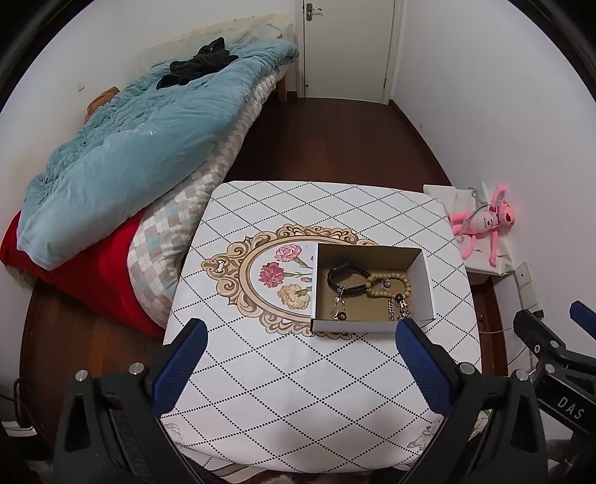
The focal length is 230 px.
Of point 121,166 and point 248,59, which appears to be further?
point 248,59

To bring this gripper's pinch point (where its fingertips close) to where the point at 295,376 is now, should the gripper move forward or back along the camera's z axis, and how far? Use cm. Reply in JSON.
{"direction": "forward", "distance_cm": 17.0}

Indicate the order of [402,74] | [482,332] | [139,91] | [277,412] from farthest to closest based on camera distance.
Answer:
[402,74] → [139,91] → [482,332] → [277,412]

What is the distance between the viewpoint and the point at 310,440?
24.6cm

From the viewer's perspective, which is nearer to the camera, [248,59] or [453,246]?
[453,246]

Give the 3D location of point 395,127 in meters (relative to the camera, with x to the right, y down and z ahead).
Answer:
(0.799, -1.058, 1.590)

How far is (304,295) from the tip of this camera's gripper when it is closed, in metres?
0.244

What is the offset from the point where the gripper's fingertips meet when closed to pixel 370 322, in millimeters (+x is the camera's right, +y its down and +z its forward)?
(91, 56, 148)

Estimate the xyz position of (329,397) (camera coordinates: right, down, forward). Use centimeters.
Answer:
(4.1, 20.9, 28.3)

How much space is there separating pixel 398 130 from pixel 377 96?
62.7 cm

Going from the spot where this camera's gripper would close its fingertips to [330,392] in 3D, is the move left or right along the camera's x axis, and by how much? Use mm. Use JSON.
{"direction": "right", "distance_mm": 43}

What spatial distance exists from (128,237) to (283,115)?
1.705 metres

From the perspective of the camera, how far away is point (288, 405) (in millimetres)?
277

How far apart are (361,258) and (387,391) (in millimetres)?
219

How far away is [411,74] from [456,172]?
1.049m

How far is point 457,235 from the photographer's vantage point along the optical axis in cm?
74.2

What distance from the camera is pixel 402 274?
0.382m

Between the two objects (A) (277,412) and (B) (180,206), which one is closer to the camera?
(A) (277,412)

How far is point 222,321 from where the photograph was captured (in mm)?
346

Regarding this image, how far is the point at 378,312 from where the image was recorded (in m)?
0.350

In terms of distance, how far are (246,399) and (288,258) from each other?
0.815 ft

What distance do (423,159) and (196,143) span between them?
1467 millimetres

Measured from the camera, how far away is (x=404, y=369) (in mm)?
298

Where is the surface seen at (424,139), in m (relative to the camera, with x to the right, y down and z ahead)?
(0.902, -0.825, 1.339)

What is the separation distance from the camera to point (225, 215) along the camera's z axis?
0.467 meters

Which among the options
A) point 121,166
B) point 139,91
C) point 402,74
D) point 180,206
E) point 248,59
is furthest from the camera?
point 402,74

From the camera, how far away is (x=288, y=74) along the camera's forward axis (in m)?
1.671
